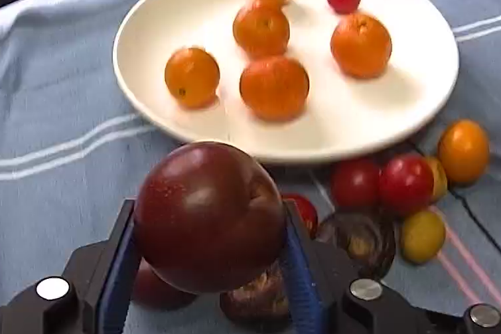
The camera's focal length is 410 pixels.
Which side of the orange at pixel (274, 86), right or left from the camera's view, can a gripper come in from sideways with no risk of bumping the cherry tomato at pixel (407, 179)?
Answer: Left
Suppose the gripper picks items starting from the bottom of the frame and working up. Which of the cherry tomato at pixel (407, 179) or the orange at pixel (274, 86) does it pick second?
Answer: The orange
Of the two upright gridlines in a rule-of-thirds overlay, which one, right or left, is more distant from the white oval plate at pixel (348, 119)?
Answer: Left
Claim one: the orange at pixel (274, 86) sits left of the cherry tomato at pixel (407, 179). Claim two: the orange at pixel (274, 86) sits right of the cherry tomato at pixel (407, 179). Which claim is false, the second claim or the first claim?
Answer: The second claim
If you rotated this photo by 180 degrees, would the orange at pixel (274, 86) be the higher of the two, compared with the cherry tomato at pixel (407, 179)?
Answer: No
